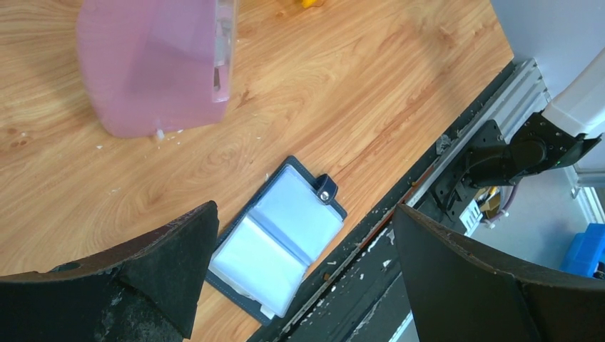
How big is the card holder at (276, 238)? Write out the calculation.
Real size ~ 15.7 cm
Opposite edges: (235, 301), (315, 178)
Apparent size = sqrt((315 - 235)**2 + (301 - 178)**2) = 147 px
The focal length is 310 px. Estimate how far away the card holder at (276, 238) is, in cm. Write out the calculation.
Depth = focal length * real size / apparent size = 310 * 15.7 / 147 = 33.1 cm
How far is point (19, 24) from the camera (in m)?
0.246
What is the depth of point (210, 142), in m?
0.311
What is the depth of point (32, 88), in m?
0.248
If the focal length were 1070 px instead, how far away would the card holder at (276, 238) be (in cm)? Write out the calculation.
Depth = focal length * real size / apparent size = 1070 * 15.7 / 147 = 114.3 cm
